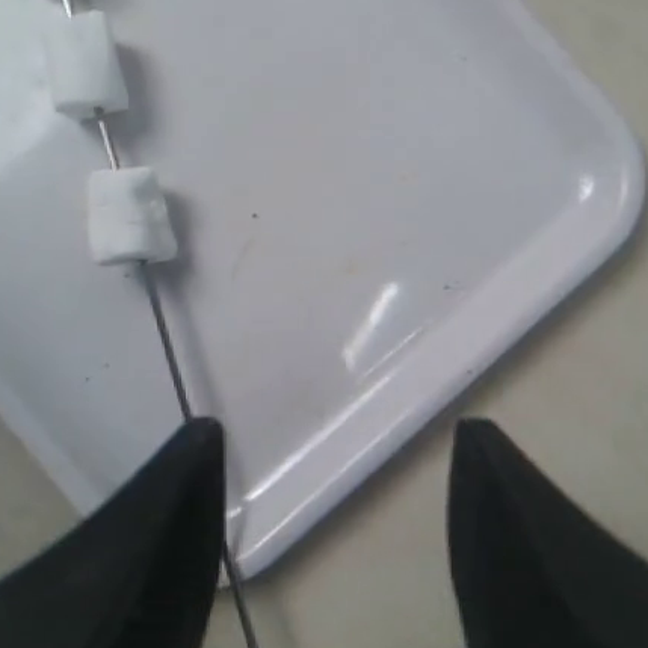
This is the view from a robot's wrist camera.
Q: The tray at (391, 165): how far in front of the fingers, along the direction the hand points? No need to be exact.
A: Approximately 5 in
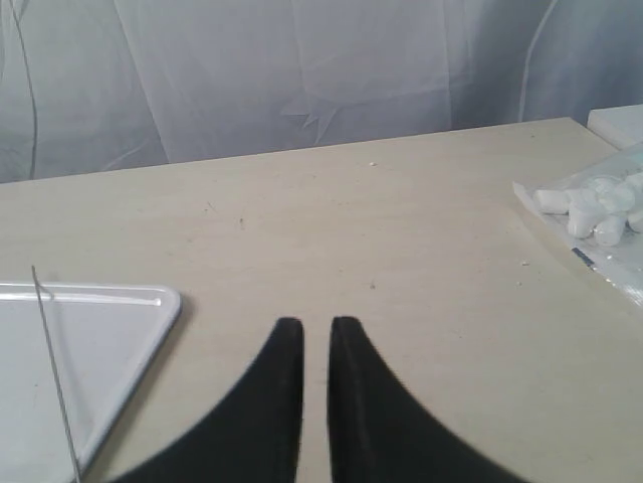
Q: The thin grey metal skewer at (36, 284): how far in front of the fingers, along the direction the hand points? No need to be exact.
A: Approximately 13 in
